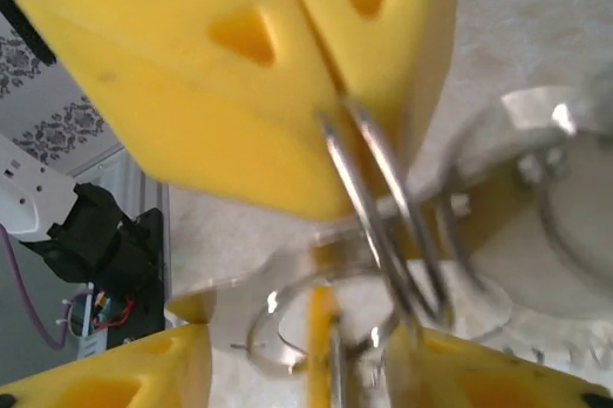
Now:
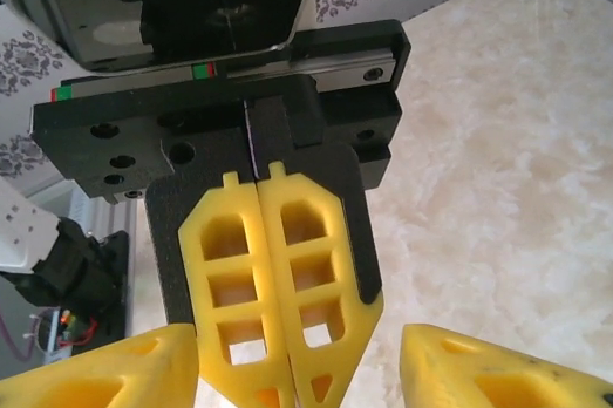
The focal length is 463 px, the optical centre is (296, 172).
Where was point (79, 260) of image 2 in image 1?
[110, 233]
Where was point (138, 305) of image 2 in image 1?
[176, 281]
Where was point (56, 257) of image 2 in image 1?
[83, 226]
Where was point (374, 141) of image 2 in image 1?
moved
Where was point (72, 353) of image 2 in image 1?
[106, 337]
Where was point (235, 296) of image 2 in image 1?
moved
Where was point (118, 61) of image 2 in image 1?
moved
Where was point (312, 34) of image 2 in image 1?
moved
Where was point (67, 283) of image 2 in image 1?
[98, 256]
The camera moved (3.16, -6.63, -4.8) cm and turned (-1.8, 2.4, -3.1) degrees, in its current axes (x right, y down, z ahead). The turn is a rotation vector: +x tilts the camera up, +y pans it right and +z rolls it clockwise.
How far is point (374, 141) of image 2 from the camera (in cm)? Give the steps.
Same point in image 1: it moved, so can't triangulate
Estimated depth ≈ 15.5 cm
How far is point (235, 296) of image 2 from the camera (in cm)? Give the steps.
Same point in image 1: it moved, so can't triangulate
Estimated depth ≈ 11.3 cm
